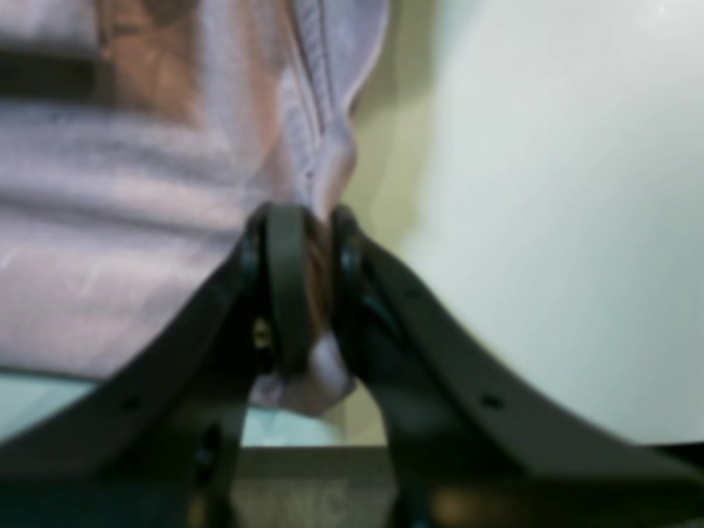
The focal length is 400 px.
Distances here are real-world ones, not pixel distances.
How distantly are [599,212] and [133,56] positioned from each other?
0.468 ft

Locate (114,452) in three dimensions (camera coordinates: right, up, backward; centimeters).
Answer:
(-2.8, -2.2, -4.5)

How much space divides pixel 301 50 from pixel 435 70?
1.60 inches

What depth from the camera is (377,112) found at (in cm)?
11.9

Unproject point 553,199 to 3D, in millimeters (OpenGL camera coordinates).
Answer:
(62, 20, -130)

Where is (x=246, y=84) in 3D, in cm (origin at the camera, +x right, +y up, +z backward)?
(-2.8, 4.8, -10.5)

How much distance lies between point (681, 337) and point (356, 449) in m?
0.113

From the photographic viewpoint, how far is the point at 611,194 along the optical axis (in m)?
0.133

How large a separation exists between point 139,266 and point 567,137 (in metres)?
0.132

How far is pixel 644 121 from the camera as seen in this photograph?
13.2 centimetres

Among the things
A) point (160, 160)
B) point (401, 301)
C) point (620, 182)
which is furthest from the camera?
point (620, 182)

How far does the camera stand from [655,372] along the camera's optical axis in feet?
0.462

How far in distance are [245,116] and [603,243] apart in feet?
0.381

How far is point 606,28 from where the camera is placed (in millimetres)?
128

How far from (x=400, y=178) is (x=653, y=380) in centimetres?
10.8

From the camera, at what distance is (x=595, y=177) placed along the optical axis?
132 millimetres

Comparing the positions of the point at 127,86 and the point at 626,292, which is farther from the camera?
the point at 626,292

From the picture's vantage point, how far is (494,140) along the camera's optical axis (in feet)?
0.413

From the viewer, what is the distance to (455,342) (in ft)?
0.229

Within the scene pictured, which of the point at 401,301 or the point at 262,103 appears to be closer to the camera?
the point at 401,301

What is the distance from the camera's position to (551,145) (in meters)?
0.129

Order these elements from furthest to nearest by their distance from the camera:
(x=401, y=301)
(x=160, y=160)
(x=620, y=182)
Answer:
(x=620, y=182)
(x=160, y=160)
(x=401, y=301)
